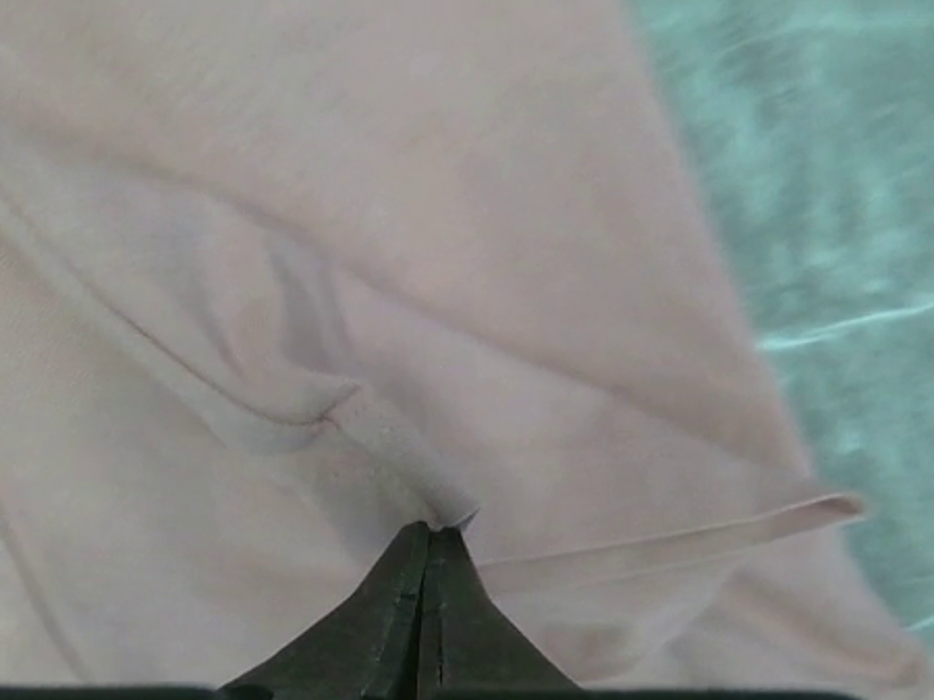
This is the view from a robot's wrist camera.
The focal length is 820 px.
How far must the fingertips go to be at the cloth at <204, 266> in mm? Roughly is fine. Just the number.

71

